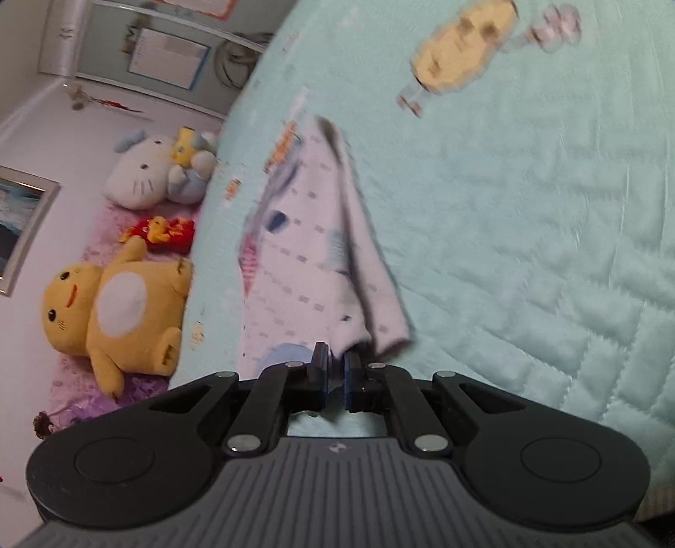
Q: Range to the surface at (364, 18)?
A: Around 12.9 in.
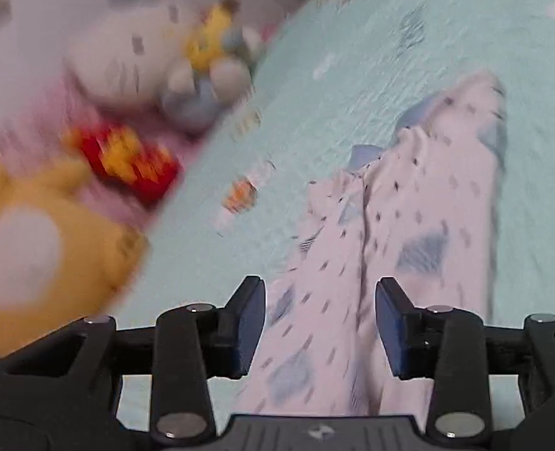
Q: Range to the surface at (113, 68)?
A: Around 49.7 in.
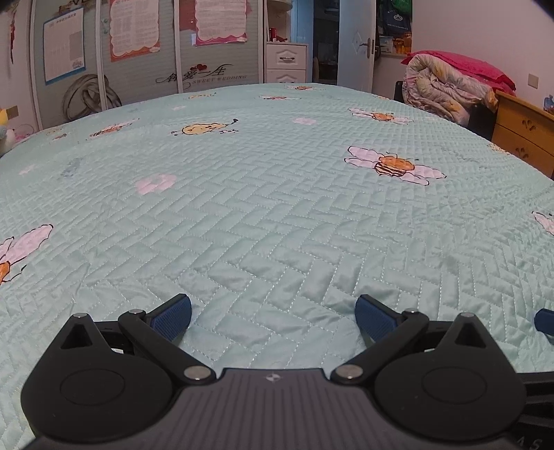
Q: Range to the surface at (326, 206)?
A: Around 9.0 in.
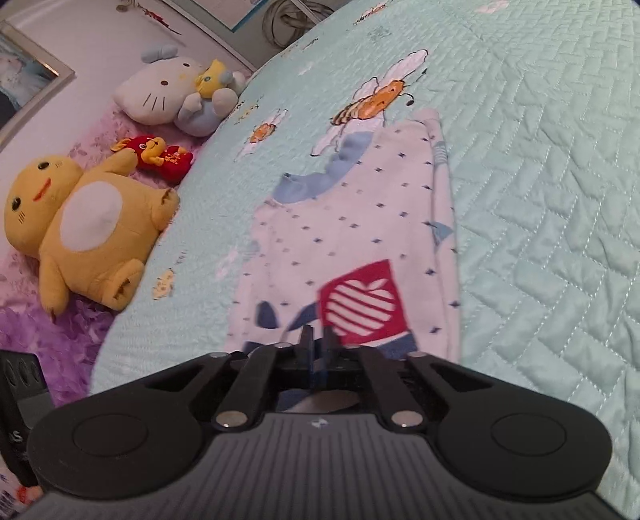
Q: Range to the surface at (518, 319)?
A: Around 4.3 in.
